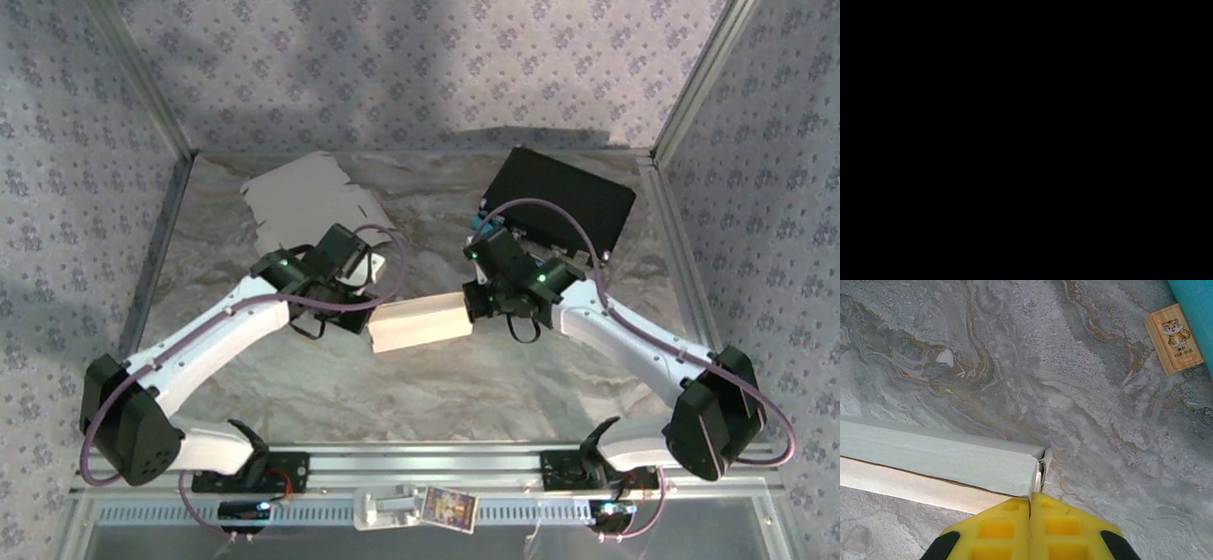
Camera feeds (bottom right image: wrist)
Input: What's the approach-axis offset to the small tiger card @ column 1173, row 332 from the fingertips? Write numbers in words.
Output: Fifteen centimetres.
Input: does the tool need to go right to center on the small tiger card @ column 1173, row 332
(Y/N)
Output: Y.
